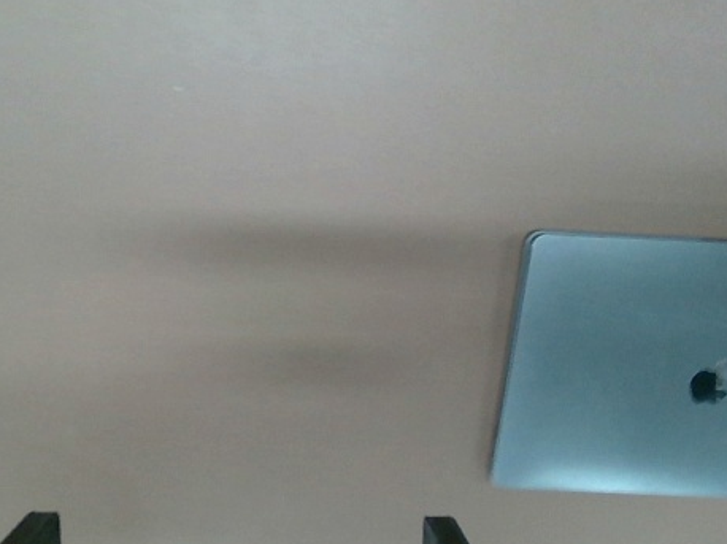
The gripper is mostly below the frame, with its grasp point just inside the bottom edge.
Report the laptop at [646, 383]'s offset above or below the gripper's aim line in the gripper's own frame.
down: 3.2 centimeters
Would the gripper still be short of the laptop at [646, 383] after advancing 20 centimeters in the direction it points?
yes
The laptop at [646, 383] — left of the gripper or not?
no
